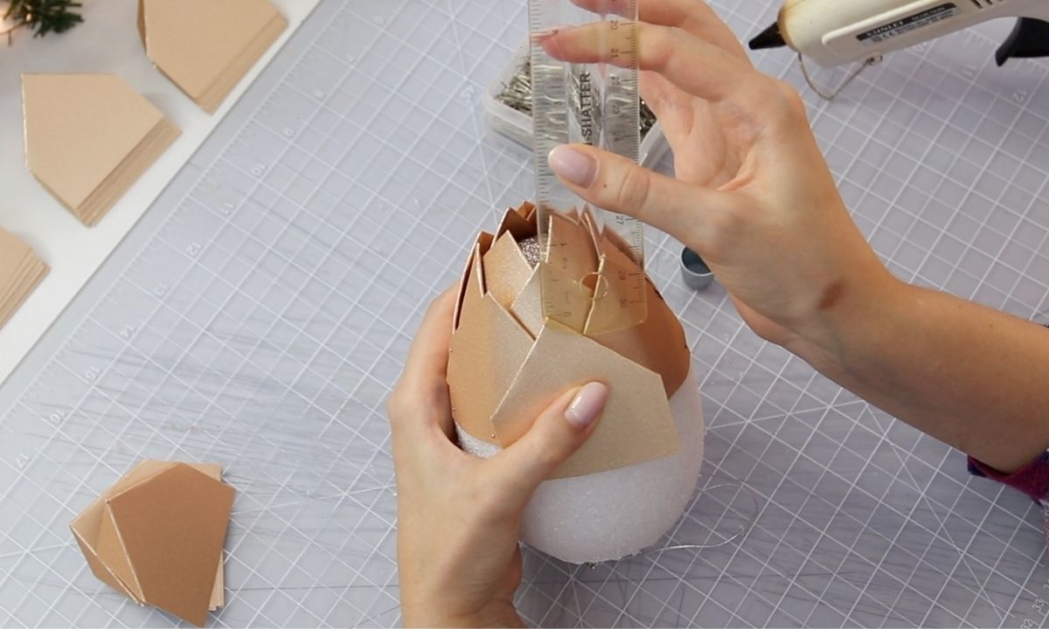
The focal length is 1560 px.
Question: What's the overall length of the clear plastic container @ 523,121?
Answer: I'd guess 0.080 meters.

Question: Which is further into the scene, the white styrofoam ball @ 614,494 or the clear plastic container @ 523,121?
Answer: It would be the clear plastic container.

